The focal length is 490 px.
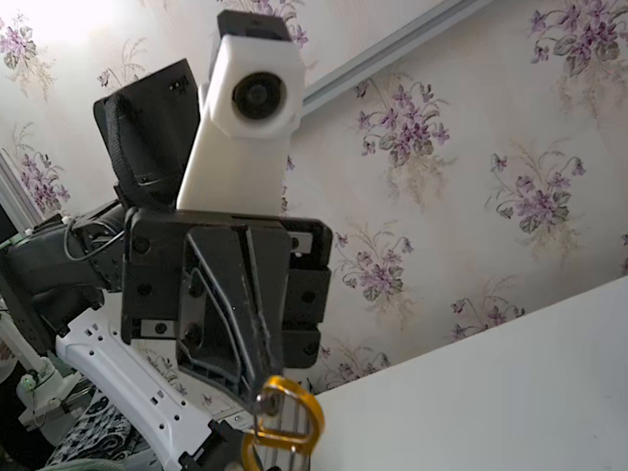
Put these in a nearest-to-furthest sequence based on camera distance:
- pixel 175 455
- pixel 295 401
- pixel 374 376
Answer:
pixel 295 401, pixel 175 455, pixel 374 376

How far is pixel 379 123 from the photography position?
72.4cm

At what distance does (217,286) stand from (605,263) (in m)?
0.727

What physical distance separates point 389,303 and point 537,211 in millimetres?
228

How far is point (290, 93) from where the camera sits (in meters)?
0.192

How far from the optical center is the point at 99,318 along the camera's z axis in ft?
1.645

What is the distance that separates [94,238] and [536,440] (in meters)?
0.470

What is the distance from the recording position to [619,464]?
481mm

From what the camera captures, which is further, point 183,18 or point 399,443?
point 183,18

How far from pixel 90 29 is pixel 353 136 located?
0.409 m

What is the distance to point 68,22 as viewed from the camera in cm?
67.5

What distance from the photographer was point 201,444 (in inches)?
19.40

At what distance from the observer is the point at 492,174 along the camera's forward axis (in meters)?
0.741

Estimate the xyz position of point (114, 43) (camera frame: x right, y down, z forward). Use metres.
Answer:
(-0.293, -0.262, 0.684)

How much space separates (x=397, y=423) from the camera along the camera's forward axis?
0.646 metres

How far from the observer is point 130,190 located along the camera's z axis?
284 mm

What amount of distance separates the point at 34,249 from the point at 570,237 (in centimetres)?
69.4

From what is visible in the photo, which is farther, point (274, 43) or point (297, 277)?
point (297, 277)

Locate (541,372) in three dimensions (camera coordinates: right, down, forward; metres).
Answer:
(0.252, 0.150, 0.623)

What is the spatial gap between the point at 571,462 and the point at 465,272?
31.4 centimetres

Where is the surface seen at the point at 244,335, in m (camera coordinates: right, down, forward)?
(-0.024, 0.032, 0.164)

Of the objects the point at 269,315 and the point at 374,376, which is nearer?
the point at 269,315

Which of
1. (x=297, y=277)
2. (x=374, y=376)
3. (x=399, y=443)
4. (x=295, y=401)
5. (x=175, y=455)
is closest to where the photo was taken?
(x=295, y=401)
